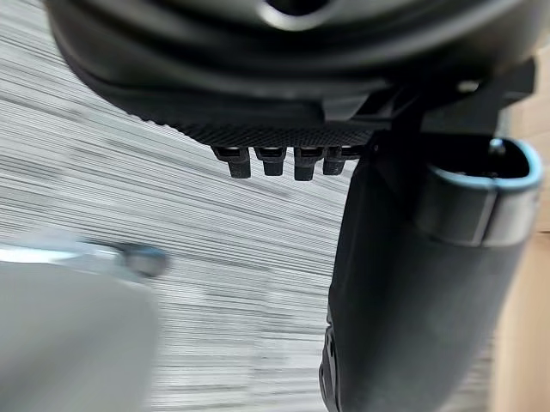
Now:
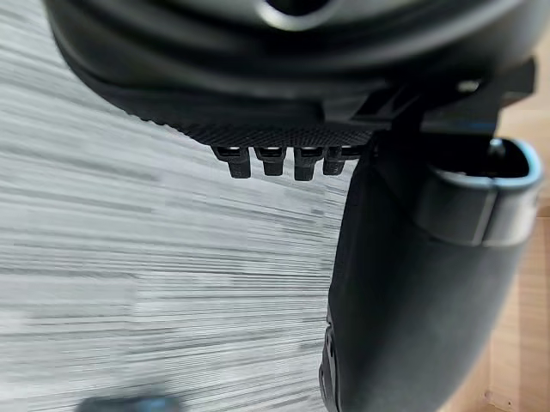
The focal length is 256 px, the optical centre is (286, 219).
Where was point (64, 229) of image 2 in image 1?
[232, 235]
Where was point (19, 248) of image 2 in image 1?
[205, 246]
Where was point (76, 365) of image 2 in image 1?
[230, 339]
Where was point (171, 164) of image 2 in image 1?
[299, 190]
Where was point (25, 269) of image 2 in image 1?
[207, 262]
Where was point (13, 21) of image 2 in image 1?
hidden
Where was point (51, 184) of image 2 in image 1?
[227, 201]
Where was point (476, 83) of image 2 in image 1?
on the gripper
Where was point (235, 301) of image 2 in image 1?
hidden
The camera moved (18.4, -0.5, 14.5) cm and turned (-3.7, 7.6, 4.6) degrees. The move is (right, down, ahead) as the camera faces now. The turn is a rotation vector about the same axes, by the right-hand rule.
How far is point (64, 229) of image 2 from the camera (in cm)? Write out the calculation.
Match in image 1: (232, 235)
Lens distortion: small
With the camera's turn undone = (232, 235) rotated by (3.7, -7.6, -4.6) degrees = (196, 225)
Disparity in x = 196 - 64 = 132 px
Pixels from centre = 196 - 286 = -90 px
Depth = (focal length · move right - pixels from centre · move ahead) / disparity = (256 · 18.4 - (-90) · 14.5) / 132 = (4710.4 - (-1305)) / 132 = 6015.4 / 132 = 45.6 cm
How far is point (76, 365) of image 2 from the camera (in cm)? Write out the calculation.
Match in image 1: (230, 339)
Lens distortion: small
With the camera's turn undone = (230, 339) rotated by (3.7, -7.6, -4.6) degrees = (205, 329)
Disparity in x = 205 - 76 = 129 px
Pixels from centre = 205 - 286 = -81 px
Depth = (focal length · move right - pixels from centre · move ahead) / disparity = (256 · 18.4 - (-81) · 14.5) / 129 = (4710.4 - (-1174.5)) / 129 = 5884.9 / 129 = 45.6 cm
